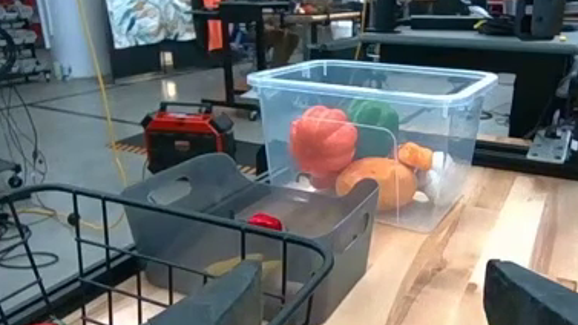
How much distance separates the camera from the point at column 279, row 9?

about 427.2 centimetres

Which has the larger depth value, the point at column 376, row 158 or the point at column 396, row 315?

the point at column 376, row 158

Give an estimate of the distance between the point at column 279, row 9 and the point at column 376, row 158.

about 396.6 centimetres

So how far away from us is the point at column 126, row 111 in this picture?

about 459.3 centimetres

Estimate how far from the lens the point at column 330, row 215 is.

about 47.0 centimetres

camera to the point at column 233, row 100 distance pls

about 436.5 centimetres

Report the depth value at the point at column 311, row 269.

about 34.9 centimetres

